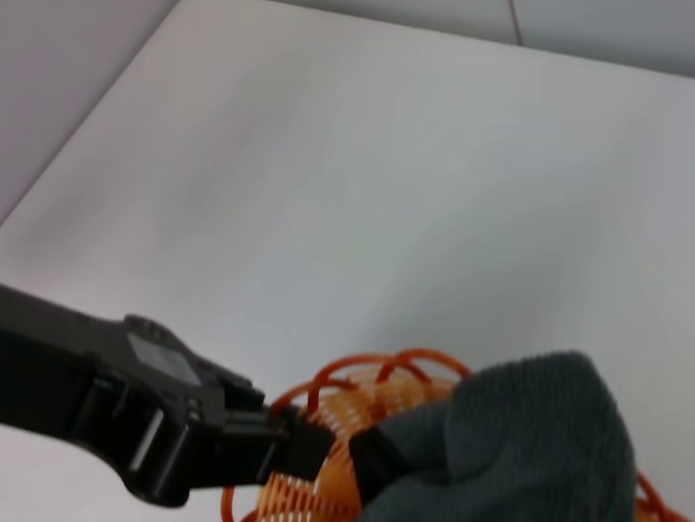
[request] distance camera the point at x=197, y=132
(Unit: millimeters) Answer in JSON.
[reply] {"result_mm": 572}
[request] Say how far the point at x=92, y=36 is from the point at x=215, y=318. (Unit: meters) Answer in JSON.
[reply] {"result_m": 0.311}
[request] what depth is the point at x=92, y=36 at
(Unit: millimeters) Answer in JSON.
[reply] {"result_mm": 623}
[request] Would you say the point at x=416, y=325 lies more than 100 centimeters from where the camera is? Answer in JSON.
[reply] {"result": false}
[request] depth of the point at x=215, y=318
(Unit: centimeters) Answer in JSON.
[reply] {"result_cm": 48.5}
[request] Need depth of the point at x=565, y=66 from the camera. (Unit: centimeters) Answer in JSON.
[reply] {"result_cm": 47.3}
